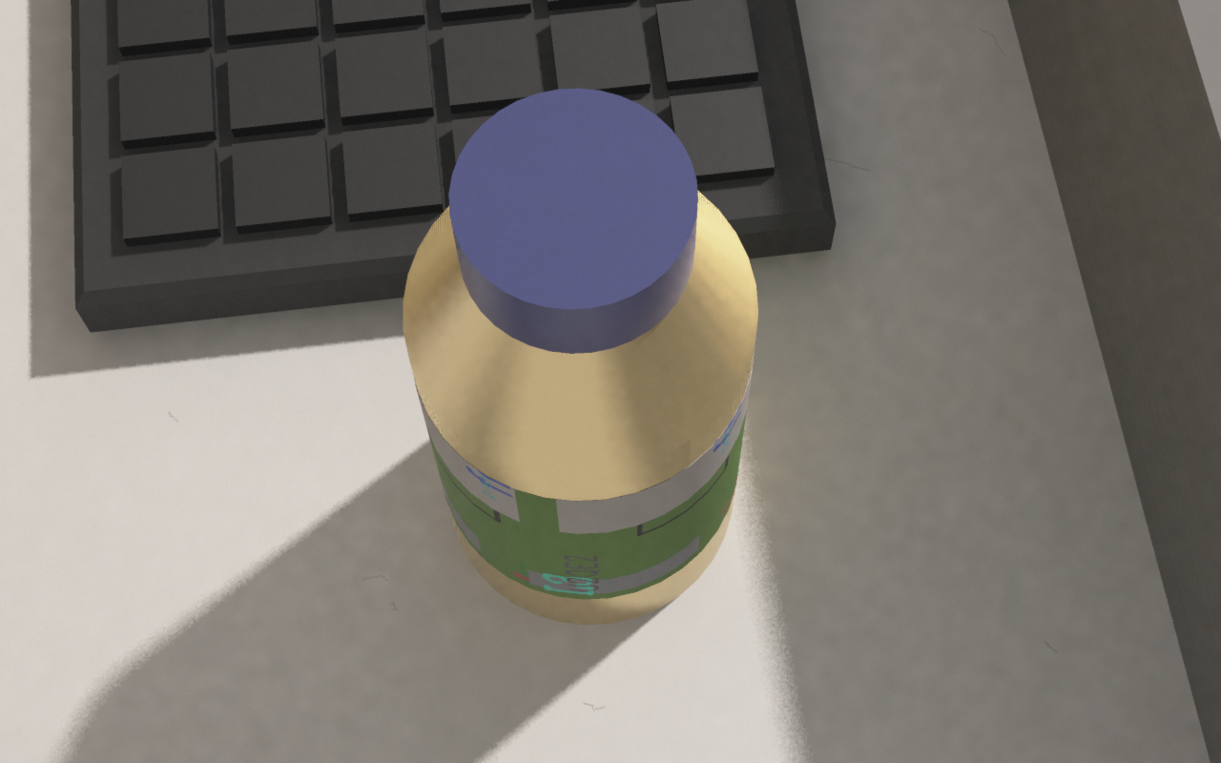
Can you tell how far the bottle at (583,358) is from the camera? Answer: 0.245 meters
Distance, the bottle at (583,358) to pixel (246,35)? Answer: 0.134 meters
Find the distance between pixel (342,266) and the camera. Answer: 0.335 meters
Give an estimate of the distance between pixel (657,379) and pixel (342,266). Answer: 0.100 meters
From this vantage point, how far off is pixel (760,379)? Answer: 0.340 meters
